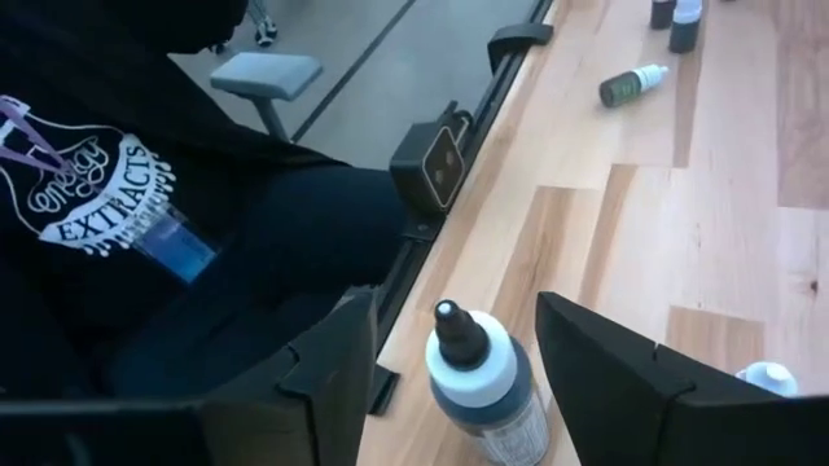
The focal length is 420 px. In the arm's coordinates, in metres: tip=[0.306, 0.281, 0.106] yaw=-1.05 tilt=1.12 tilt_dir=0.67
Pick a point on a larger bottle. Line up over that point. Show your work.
Larger bottle: at (482, 379)
Going straight down, the gripper lands at: (461, 320)
Offset right in the image ≈ 0.002 m
Offset up in the image ≈ -0.009 m
Image right, in the arm's axes = (cos(yaw), sin(yaw)) = (cos(-1.05), sin(-1.05)) = (0.498, -0.867)
Image up, in the arm's axes = (-sin(yaw), cos(yaw)) = (0.867, 0.498)
Move = offset right × image right + offset up × image up = 0.002 × (0.498, -0.867) + (-0.009) × (0.867, 0.498) = (-0.007, -0.006) m
Goal = tip + move = (0.306, 0.281) + (-0.007, -0.006) = (0.299, 0.275) m
Length of the move = √((-0.007)² + (-0.006)²) = 0.009 m
Lined up before moving (within 0.02 m)? 0.009 < 0.02, so yes
